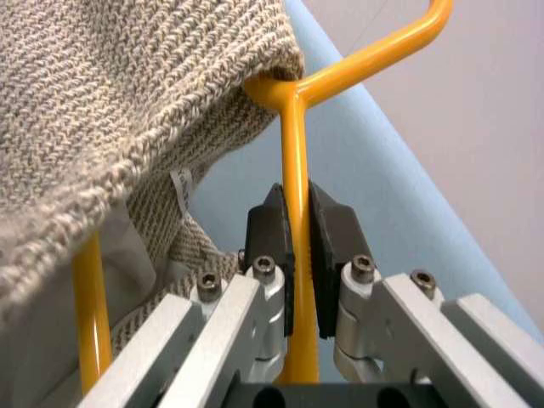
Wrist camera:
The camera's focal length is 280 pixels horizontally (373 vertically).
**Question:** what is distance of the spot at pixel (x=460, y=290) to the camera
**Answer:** Depth: 39.9 cm.

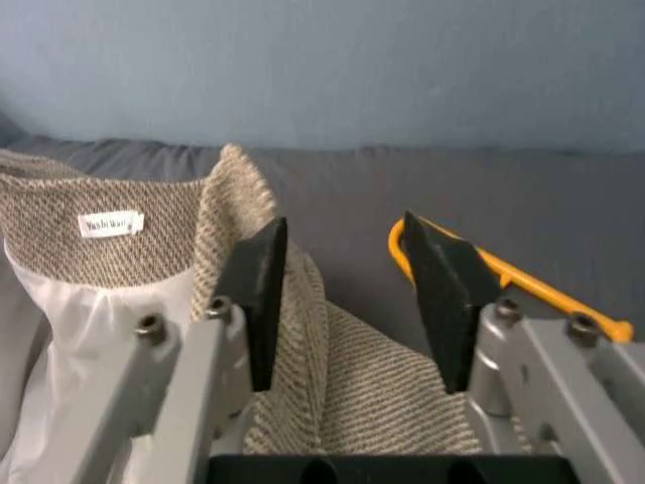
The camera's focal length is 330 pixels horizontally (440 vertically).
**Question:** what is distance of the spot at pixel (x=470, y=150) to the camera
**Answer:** Depth: 45.5 cm.

